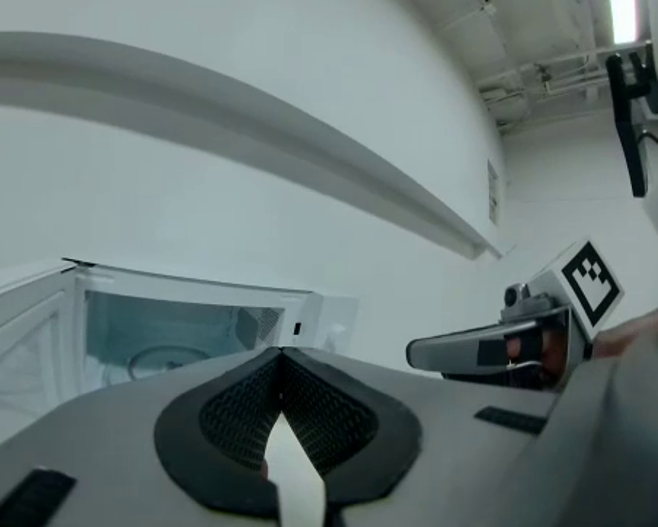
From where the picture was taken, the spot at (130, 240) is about 420 millimeters away.
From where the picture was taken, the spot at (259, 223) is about 649 millimeters away.
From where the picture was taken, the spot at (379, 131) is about 747 millimeters away.
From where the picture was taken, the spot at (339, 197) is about 844 millimeters away.
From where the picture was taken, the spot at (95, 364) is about 228 millimeters away.
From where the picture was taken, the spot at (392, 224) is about 1072 millimeters away.
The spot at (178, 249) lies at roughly 505 millimeters from the camera.
